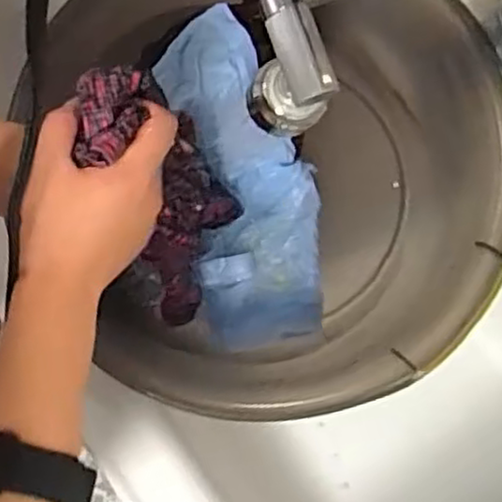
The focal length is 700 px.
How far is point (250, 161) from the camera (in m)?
0.577
